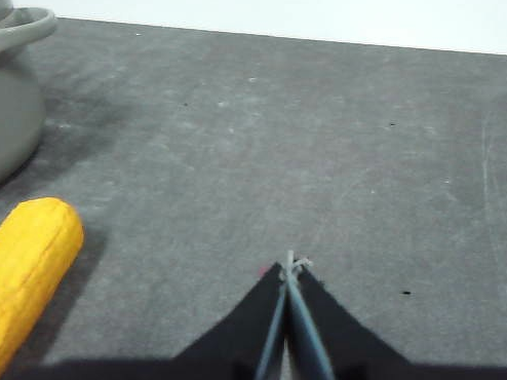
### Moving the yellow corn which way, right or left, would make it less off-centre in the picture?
right

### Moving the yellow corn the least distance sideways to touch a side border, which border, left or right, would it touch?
left

